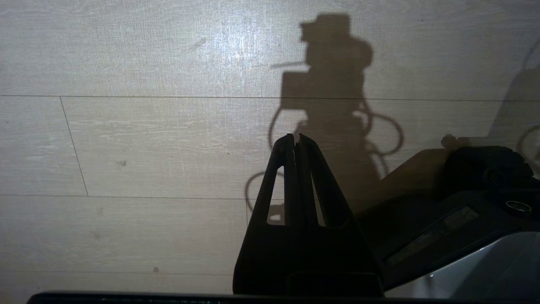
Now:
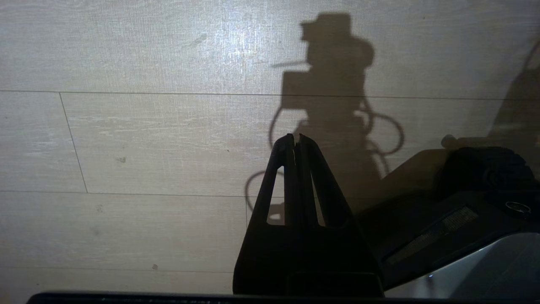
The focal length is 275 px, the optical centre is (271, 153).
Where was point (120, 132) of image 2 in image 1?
[121, 136]
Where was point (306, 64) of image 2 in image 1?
[305, 65]
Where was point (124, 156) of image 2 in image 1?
[124, 159]
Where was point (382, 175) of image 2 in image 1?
[381, 177]
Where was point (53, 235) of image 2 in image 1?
[54, 239]
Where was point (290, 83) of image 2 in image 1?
[290, 85]
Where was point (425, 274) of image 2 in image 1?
[425, 274]
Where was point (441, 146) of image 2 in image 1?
[441, 145]
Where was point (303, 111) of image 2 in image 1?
[303, 112]
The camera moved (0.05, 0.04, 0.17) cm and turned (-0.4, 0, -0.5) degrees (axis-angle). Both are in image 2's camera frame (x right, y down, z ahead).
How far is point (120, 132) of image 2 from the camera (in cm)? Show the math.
Match in image 1: (121, 136)
Lens distortion: small
Without the rotation = (121, 136) rotated by (0.4, 0, 0.5) degrees = (121, 133)
Disparity in x = 121 − 120 = 1 px, too small to triangulate
Depth ≈ 48.5 cm
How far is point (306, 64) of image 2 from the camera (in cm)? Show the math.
Match in image 1: (305, 65)
Lens distortion: small
Without the rotation = (305, 65) rotated by (0.4, 0, 0.5) degrees = (306, 63)
Disparity in y = 63 − 64 = -1 px, too small to triangulate
Depth ≈ 43.7 cm
